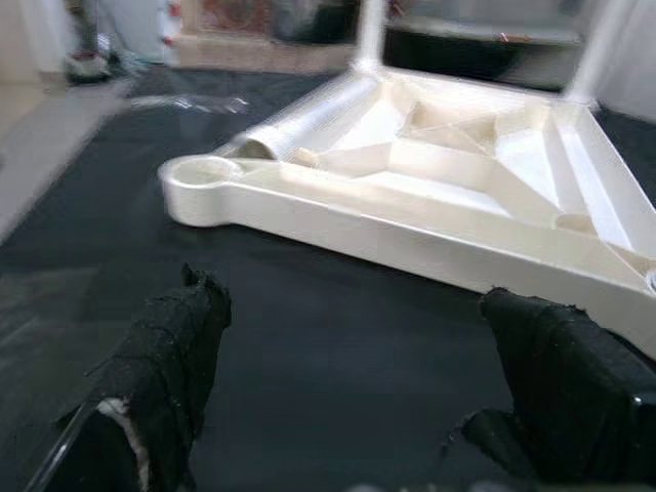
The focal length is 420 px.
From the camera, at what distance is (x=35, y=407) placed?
7.21 inches

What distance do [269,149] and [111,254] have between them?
0.15 meters

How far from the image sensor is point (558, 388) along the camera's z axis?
76 millimetres

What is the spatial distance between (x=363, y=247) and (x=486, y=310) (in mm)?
178

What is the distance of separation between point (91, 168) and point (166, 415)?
369 mm

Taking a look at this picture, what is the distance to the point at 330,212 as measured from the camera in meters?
0.28

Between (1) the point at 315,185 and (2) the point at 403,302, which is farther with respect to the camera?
(1) the point at 315,185

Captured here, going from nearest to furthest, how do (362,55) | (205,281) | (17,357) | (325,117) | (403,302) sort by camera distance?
(205,281)
(17,357)
(403,302)
(325,117)
(362,55)

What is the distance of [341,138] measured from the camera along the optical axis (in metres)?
0.45

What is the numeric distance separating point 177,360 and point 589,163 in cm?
49.7

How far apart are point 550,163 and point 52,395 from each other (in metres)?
0.47

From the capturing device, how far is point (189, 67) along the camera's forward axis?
0.70m

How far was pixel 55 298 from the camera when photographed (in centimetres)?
23.8

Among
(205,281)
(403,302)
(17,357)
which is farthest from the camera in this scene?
(403,302)

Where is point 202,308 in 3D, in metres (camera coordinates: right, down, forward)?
(-0.027, 0.012, 0.085)

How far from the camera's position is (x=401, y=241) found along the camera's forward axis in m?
0.27

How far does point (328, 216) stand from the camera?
279 mm

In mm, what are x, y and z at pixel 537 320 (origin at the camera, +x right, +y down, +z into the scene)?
(41, 15, 84)

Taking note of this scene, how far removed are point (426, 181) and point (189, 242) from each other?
0.738 feet

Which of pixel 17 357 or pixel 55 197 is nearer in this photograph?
pixel 17 357

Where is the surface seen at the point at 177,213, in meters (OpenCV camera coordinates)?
(-0.116, -0.025, 0.309)

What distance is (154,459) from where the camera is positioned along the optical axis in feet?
0.21

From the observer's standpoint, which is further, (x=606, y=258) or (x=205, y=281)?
(x=606, y=258)
